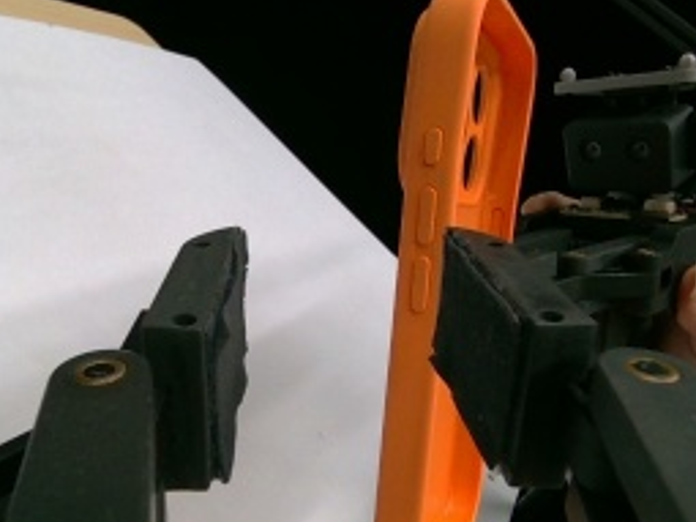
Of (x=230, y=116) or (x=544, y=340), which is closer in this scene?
(x=544, y=340)

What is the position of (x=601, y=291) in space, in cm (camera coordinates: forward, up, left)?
(19.8, -1.0, -8.2)

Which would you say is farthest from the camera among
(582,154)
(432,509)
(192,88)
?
(192,88)

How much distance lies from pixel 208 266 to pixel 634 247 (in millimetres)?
176

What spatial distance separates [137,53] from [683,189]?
470mm

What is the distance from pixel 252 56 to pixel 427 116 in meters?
0.899

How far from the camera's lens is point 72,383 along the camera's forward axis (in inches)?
2.77

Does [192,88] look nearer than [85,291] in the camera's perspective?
No

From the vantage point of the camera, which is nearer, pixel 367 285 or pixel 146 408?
pixel 146 408

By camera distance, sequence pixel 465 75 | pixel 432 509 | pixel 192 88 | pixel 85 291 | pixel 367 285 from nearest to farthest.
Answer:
pixel 465 75 → pixel 432 509 → pixel 85 291 → pixel 367 285 → pixel 192 88

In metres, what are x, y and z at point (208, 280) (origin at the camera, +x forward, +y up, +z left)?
(0.093, -0.003, 0.022)

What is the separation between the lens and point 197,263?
0.098 m

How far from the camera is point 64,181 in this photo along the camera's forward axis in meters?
0.337

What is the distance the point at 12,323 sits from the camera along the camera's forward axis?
0.802 ft

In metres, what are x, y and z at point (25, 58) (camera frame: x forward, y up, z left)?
(0.404, 0.143, 0.227)

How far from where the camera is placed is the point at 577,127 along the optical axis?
0.850 feet

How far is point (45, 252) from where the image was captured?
0.287 metres

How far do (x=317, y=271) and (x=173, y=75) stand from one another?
0.253 metres

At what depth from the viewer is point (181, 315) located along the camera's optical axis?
0.082m

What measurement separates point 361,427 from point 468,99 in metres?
0.266

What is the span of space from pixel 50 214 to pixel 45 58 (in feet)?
0.581

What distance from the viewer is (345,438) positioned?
338mm

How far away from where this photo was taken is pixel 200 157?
47.0cm
